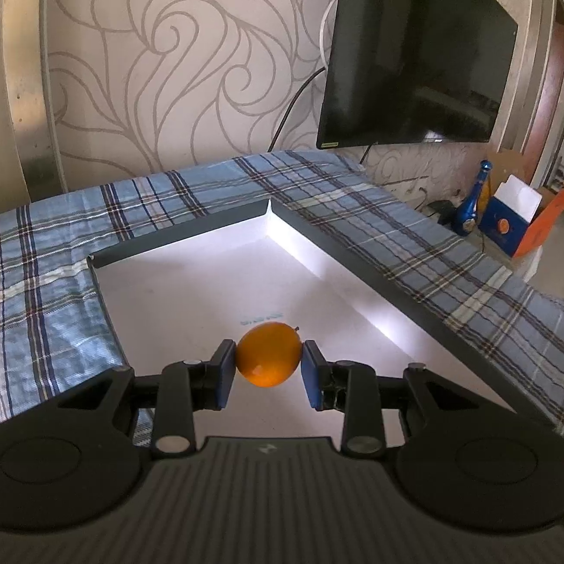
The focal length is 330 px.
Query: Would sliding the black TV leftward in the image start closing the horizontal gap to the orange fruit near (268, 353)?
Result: Yes.
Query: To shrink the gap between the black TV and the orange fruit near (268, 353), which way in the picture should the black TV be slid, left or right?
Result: Left.
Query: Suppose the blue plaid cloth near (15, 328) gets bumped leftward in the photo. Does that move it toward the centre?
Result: No.
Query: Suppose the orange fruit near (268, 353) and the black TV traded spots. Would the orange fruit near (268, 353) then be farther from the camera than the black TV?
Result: Yes.
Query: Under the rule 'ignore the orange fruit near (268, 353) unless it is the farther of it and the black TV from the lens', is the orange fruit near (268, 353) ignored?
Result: Yes.
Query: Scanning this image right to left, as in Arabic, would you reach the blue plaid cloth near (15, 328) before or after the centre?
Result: After.
